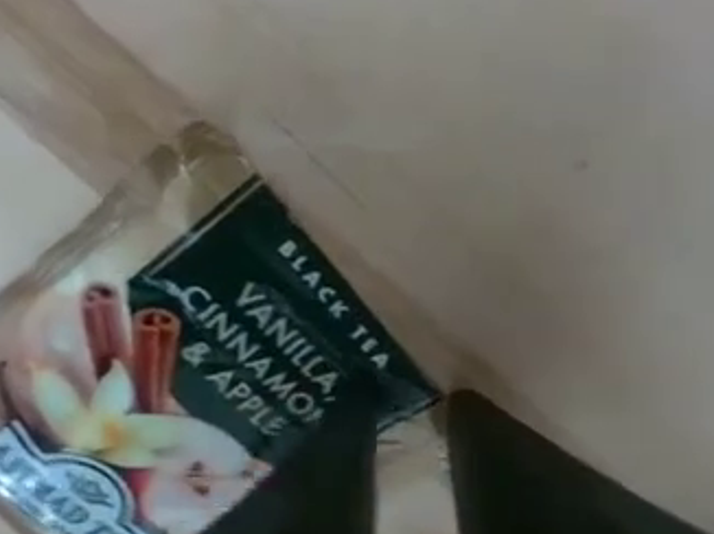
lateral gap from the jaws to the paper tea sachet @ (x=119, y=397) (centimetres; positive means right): -5
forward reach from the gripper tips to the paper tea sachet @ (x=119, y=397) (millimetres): 5
